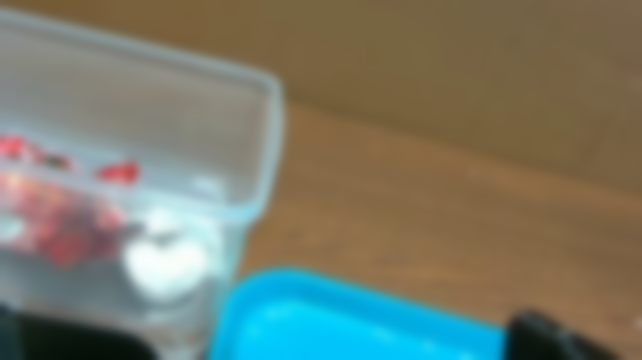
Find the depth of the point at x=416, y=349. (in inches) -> Looks like 13.3 inches.
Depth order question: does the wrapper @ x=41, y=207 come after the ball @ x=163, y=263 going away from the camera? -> No.
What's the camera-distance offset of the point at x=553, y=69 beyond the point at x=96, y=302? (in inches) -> Close to 13.3 inches.
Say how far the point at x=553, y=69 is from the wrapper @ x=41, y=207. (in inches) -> 21.8 inches
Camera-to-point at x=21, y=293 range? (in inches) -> Estimated at 10.1 inches.
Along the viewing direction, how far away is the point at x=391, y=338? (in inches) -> Approximately 13.3 inches.
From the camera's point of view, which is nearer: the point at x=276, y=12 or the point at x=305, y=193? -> The closer one is the point at x=305, y=193.
